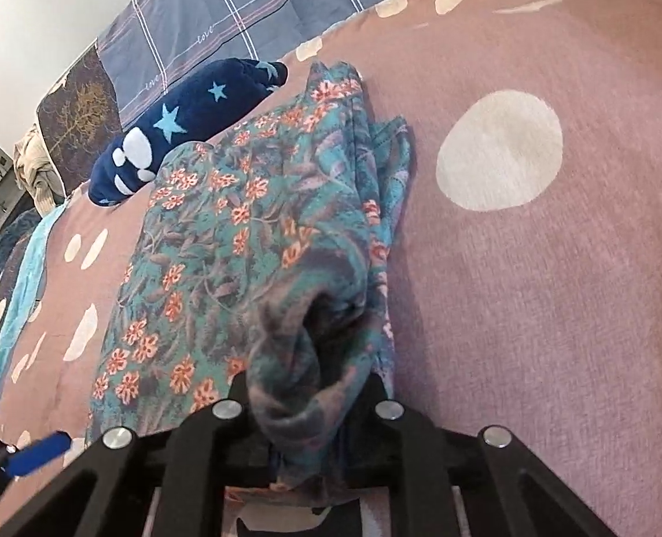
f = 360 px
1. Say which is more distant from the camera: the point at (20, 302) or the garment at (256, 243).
point at (20, 302)
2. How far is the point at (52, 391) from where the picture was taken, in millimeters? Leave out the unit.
273
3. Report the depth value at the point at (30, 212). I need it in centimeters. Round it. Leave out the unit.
106
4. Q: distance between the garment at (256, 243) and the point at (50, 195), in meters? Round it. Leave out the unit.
1.54
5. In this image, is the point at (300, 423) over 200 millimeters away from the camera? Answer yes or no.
no
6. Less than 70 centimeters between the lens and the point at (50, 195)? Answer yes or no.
no
